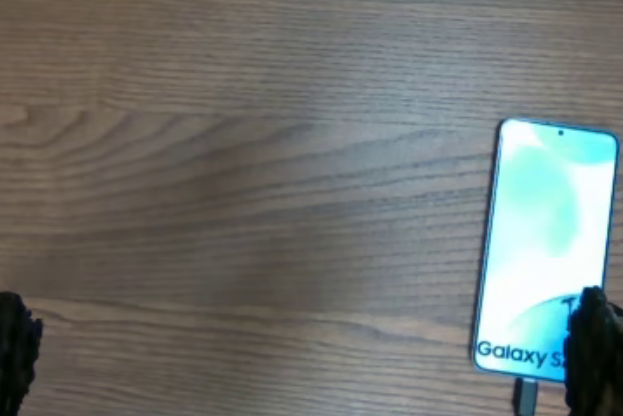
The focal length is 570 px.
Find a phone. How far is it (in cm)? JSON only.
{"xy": [552, 195], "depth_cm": 35.3}
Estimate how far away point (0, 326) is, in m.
0.087
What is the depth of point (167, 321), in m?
0.358
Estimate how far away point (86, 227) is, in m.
0.363
